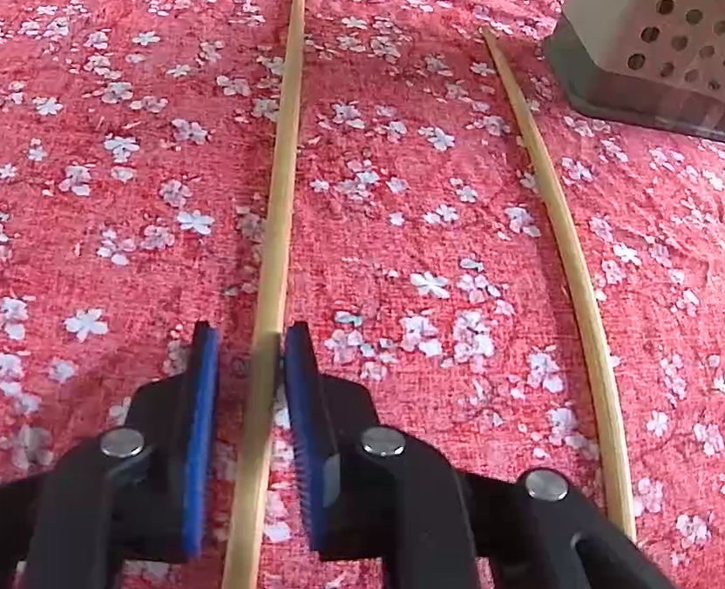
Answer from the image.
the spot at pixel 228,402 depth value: 4.9in
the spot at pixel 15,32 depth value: 7.1in
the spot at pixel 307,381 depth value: 4.0in
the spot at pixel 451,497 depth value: 2.9in
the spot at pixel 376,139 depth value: 7.1in
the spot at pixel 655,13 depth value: 6.7in
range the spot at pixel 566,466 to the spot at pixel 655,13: 6.6in
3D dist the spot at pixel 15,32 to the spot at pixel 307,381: 8.2in
